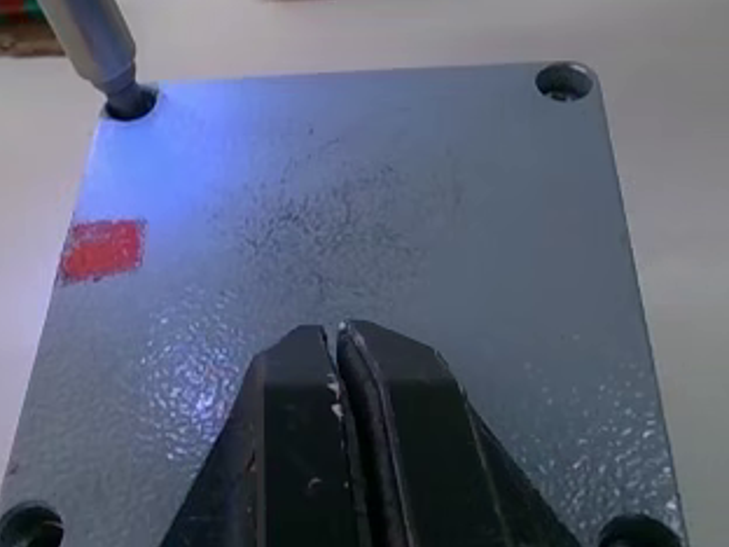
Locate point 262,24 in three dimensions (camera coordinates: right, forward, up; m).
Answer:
(-0.024, 0.217, 0.059)

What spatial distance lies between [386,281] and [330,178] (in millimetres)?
19

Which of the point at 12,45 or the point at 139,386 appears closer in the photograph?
the point at 139,386

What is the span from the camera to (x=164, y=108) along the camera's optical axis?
0.136 m

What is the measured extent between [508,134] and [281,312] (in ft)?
0.140

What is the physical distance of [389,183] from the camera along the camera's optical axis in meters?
0.125

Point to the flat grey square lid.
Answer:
[363, 312]

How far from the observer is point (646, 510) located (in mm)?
94

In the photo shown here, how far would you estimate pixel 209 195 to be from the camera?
125 mm

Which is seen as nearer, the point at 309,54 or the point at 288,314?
the point at 288,314

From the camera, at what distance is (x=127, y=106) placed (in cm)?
13.6

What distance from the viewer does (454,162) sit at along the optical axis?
0.128 meters

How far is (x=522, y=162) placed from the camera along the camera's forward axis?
0.128m

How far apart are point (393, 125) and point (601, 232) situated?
0.033m

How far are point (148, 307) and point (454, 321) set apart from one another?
38 millimetres

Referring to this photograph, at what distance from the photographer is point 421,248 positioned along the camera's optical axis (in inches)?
4.66

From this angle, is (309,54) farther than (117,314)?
Yes

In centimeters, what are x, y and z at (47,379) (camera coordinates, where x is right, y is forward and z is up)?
(-3.8, 10.7, -1.3)
